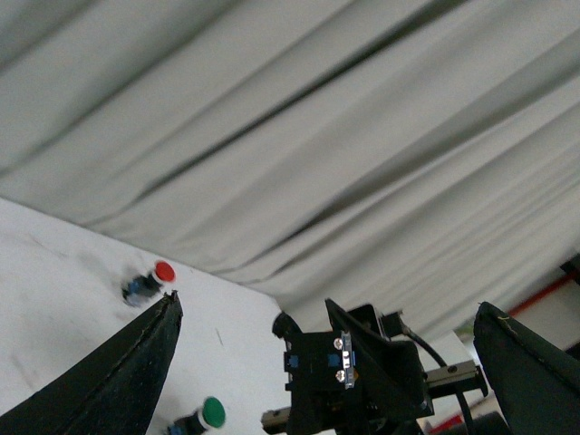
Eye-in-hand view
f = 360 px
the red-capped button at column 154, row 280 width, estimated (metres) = 0.04
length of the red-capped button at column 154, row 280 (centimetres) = 8
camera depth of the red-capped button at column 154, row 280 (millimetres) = 537
